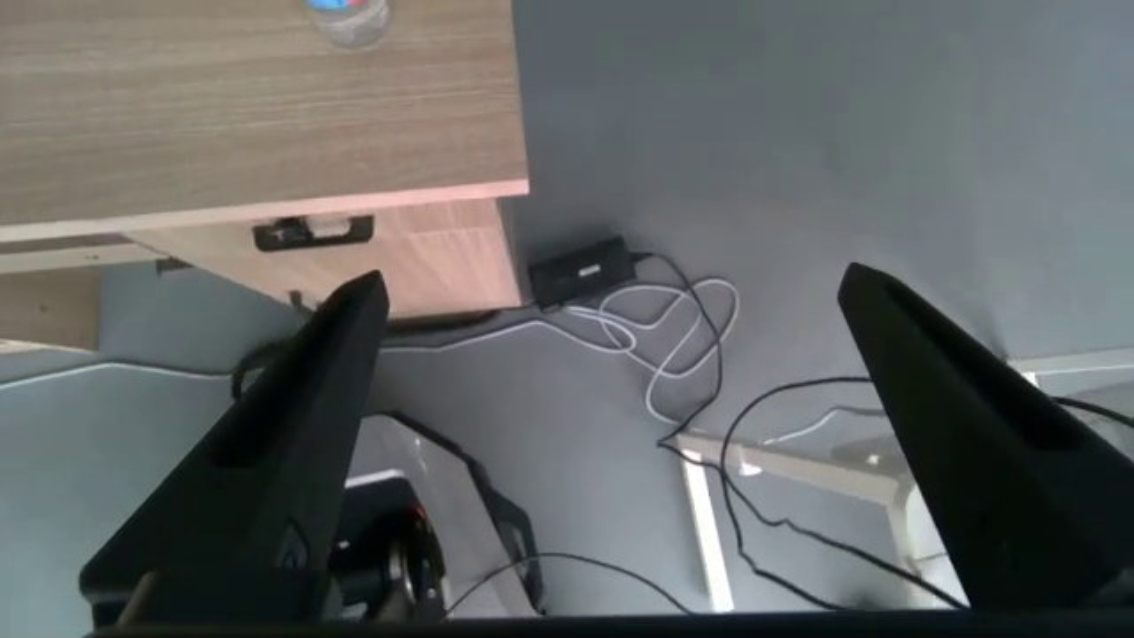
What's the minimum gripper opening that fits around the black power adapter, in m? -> about 0.10 m
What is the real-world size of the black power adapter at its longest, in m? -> about 0.22 m
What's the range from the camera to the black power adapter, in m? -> about 1.21 m
